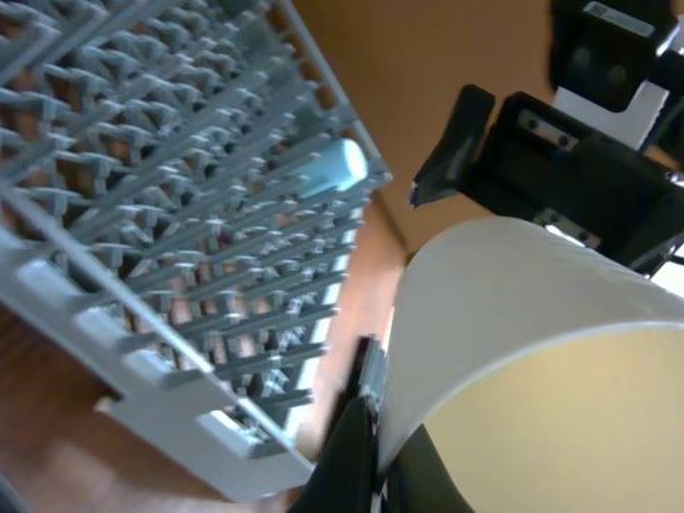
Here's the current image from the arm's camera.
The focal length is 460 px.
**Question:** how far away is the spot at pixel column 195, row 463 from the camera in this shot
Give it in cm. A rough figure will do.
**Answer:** Depth: 39 cm.

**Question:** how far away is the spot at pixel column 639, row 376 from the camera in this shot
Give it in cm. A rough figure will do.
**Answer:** Depth: 11 cm.

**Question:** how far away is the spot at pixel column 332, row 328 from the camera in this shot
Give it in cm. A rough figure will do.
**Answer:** Depth: 65 cm.

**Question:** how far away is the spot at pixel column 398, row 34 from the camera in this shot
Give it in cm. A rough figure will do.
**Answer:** Depth: 68 cm.

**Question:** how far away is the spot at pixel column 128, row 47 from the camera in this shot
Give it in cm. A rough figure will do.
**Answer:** Depth: 46 cm.

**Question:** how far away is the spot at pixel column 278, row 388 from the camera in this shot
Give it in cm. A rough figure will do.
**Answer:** Depth: 49 cm.

